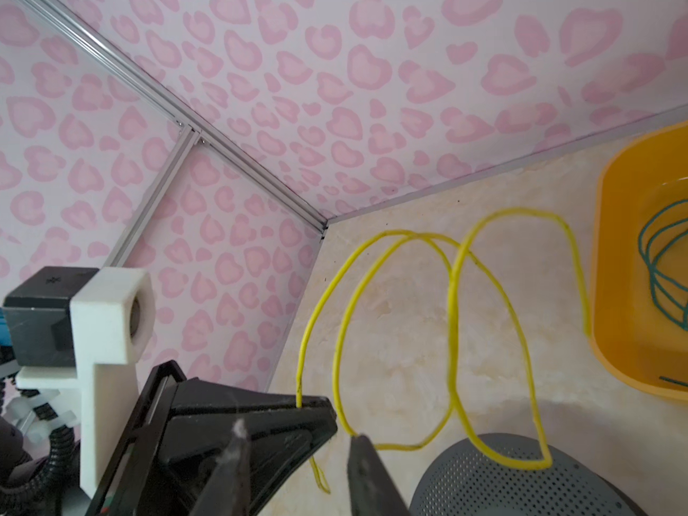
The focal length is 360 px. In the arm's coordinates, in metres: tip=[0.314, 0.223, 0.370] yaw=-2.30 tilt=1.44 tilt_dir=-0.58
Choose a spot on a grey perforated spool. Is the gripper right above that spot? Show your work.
Grey perforated spool: pixel (477, 501)
Going straight down, the gripper lands: below the picture
Offset right in the picture ≈ -0.091 m
Offset up in the picture ≈ 0.075 m
Picture right, in the arm's axes = (cos(yaw), sin(yaw)) = (cos(-2.30), sin(-2.30)) = (-0.666, -0.746)
Picture up, in the arm's axes = (-sin(yaw), cos(yaw)) = (0.746, -0.666)
Move = offset right × picture right + offset up × picture up = -0.091 × (-0.666, -0.746) + 0.075 × (0.746, -0.666) = (0.117, 0.018) m
Target = tip + move = (0.314, 0.223) + (0.117, 0.018) = (0.431, 0.241) m
Distance to move = √(0.117² + 0.018²) = 0.118 m
Lined up (within 0.02 m)? 0.118 ≥ 0.02, so no
